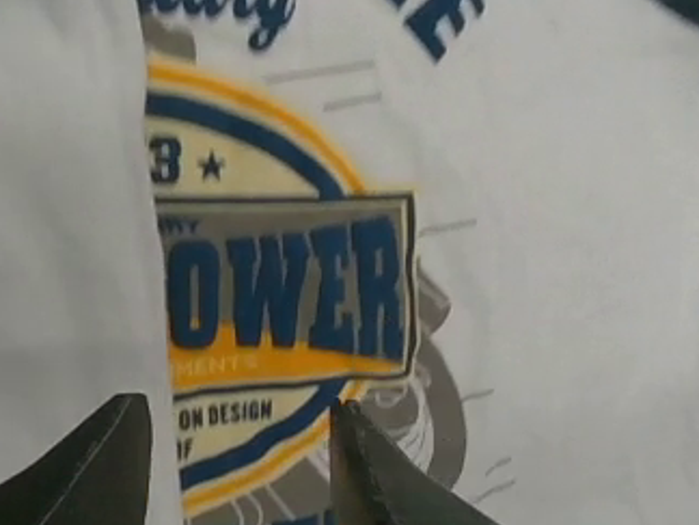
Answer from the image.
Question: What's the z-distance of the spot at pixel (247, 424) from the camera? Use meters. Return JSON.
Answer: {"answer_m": 0.238}

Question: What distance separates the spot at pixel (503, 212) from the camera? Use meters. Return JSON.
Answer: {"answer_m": 0.277}

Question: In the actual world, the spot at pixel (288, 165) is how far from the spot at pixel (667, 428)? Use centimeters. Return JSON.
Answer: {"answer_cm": 20.1}

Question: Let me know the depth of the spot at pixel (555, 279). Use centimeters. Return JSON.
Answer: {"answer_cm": 29.4}

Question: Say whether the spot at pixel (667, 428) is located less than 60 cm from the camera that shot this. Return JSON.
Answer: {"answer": true}

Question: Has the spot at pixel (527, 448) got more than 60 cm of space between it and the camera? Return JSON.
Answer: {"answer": false}

